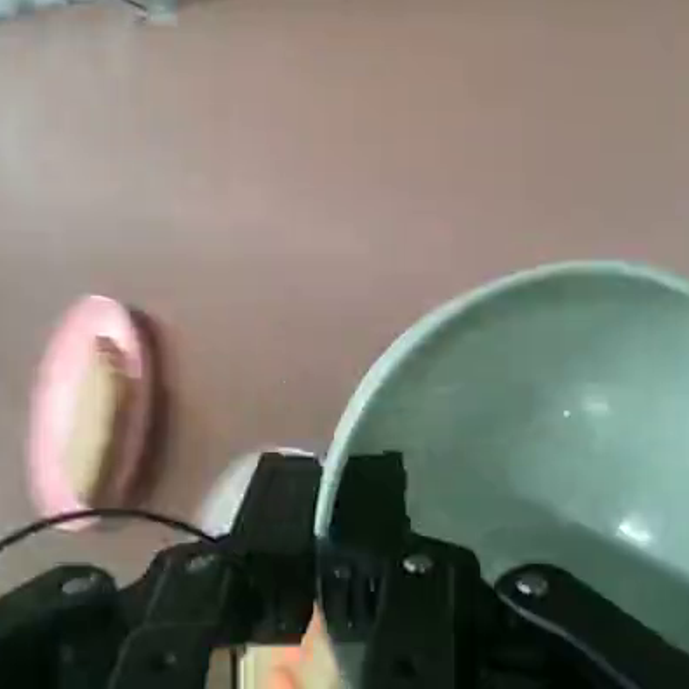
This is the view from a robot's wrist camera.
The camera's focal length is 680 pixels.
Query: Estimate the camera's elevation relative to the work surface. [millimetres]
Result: It's 273 mm up.
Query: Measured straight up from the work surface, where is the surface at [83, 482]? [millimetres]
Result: It's 38 mm up.
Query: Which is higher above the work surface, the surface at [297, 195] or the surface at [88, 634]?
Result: It's the surface at [88, 634].
